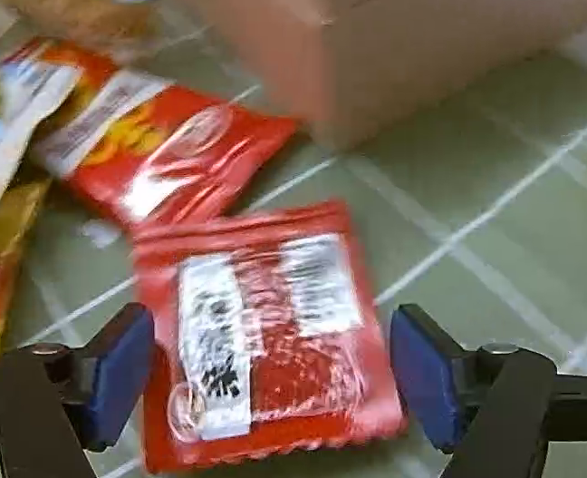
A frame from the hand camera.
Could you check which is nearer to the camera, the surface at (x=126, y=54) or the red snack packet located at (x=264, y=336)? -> the red snack packet located at (x=264, y=336)
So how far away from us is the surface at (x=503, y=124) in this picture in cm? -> 21.6 centimeters
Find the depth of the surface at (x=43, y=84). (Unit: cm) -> 22.1 centimeters
